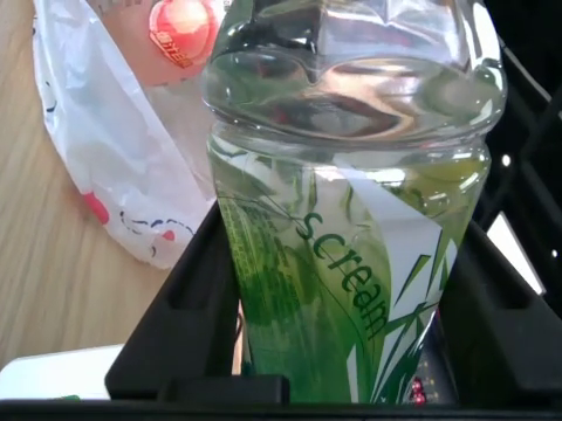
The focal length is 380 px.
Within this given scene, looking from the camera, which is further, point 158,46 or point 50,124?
point 158,46

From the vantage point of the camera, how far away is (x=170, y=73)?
1.005 feet

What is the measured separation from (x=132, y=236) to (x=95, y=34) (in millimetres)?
114

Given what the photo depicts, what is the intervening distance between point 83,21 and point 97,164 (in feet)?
0.231

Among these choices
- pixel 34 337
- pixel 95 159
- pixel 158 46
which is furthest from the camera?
pixel 158 46

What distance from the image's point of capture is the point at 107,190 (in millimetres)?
221

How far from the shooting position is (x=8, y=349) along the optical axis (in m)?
0.137

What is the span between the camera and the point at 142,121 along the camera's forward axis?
8.86 inches

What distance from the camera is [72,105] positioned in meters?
0.198

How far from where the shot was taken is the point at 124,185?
0.230 metres

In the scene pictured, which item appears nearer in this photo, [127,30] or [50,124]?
[50,124]

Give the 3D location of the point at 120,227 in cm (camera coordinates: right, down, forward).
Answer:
(-9.5, 1.0, 23.4)

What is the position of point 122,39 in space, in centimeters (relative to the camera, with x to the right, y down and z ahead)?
(-11.5, -12.5, 28.6)

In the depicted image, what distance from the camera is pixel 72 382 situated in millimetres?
161

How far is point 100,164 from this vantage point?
0.214 metres

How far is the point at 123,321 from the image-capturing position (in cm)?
22.4

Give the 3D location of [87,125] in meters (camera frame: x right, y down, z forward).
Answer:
(-0.099, -0.044, 0.204)

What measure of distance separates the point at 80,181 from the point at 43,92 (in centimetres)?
4.6

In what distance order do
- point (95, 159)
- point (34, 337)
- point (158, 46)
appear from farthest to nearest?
point (158, 46) > point (95, 159) > point (34, 337)

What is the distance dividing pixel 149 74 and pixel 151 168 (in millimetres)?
104

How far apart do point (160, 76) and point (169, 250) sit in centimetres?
13.9

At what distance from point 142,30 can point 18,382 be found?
0.795ft
